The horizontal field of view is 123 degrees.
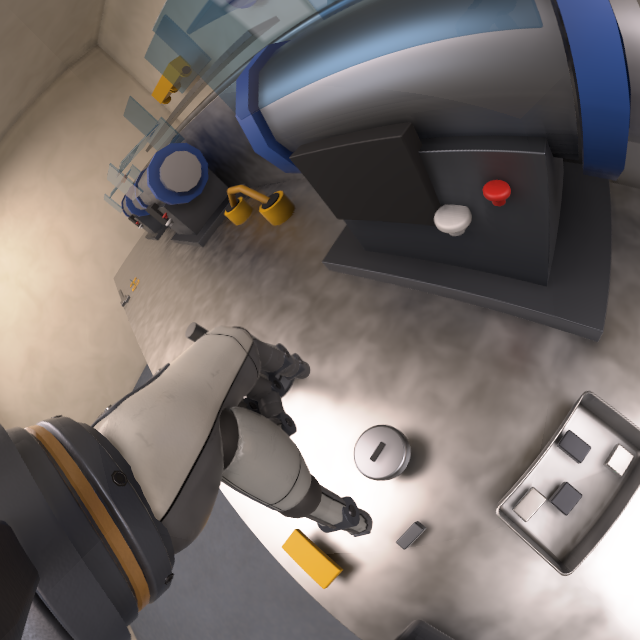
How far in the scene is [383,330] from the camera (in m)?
0.462

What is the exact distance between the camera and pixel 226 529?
1.456 m

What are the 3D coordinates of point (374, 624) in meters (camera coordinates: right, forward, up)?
(0.069, 0.231, -0.387)

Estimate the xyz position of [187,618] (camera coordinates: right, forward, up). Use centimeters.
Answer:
(-93.2, 117.6, -210.1)

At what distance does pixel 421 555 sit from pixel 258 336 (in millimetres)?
511

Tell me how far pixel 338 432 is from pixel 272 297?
14.26 inches

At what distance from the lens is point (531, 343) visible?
0.317 meters

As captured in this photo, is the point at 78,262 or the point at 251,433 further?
the point at 78,262

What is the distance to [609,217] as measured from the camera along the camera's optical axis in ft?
0.902

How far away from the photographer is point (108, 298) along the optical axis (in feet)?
8.832

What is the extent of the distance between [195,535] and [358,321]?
0.451m

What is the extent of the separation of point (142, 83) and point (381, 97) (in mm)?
3628

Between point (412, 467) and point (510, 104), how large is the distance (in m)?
0.403

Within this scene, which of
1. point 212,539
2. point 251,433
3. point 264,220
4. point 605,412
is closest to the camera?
point 251,433

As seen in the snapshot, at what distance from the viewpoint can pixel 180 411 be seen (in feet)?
0.248

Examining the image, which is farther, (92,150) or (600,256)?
(92,150)

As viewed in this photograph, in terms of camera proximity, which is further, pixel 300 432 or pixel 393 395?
pixel 300 432

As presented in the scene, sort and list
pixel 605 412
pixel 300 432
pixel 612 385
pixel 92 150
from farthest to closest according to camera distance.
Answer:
1. pixel 92 150
2. pixel 300 432
3. pixel 612 385
4. pixel 605 412

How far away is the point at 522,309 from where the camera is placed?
0.321 m

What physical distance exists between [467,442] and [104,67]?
4082mm

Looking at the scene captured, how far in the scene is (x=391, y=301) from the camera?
18.93 inches

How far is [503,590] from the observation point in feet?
0.608

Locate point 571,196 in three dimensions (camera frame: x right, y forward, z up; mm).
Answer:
(406, 329, 199)
